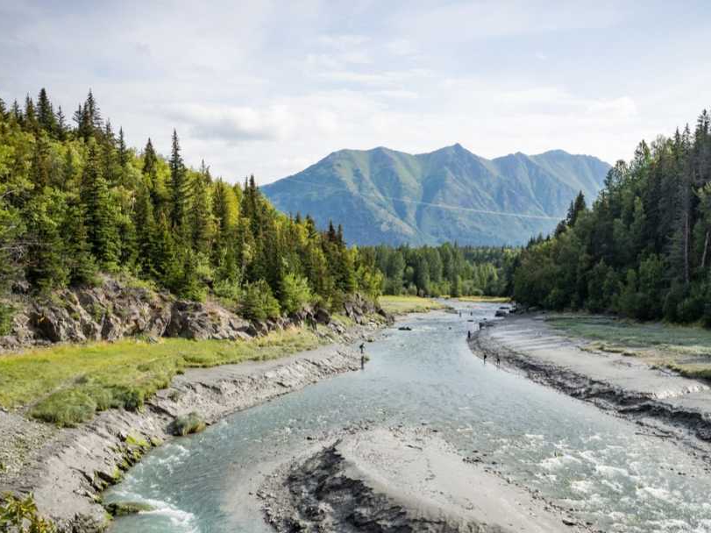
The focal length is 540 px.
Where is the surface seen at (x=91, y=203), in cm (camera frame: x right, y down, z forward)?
(-2857, -687, 6255)

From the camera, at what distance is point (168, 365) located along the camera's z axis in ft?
154

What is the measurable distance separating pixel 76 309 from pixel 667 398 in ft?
167

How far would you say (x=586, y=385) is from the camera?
43515mm

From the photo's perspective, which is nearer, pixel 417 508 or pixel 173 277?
pixel 417 508

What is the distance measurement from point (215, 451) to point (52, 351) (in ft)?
71.5

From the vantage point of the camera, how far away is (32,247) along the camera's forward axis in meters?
52.4

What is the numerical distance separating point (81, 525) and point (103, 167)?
6954 centimetres

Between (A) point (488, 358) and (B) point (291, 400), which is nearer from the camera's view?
(B) point (291, 400)

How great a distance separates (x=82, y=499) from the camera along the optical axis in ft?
81.3

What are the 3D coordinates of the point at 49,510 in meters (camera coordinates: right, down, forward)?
(-11.86, 9.58, 22.57)

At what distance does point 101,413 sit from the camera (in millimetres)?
34329

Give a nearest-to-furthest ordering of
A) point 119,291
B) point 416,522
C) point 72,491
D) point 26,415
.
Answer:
point 416,522 < point 72,491 < point 26,415 < point 119,291

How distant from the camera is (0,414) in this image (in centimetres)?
2997

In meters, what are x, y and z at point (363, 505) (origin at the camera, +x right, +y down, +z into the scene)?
(0.38, 9.67, 21.81)

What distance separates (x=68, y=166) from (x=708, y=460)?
259ft

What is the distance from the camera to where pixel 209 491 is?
26.6 metres

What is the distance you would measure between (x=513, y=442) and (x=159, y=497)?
1900 cm

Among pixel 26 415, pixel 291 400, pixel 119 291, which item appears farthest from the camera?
pixel 119 291

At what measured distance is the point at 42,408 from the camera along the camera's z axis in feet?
106

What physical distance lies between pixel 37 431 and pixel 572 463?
27.8m

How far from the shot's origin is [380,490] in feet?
73.4

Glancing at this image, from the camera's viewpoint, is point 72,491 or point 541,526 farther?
point 72,491
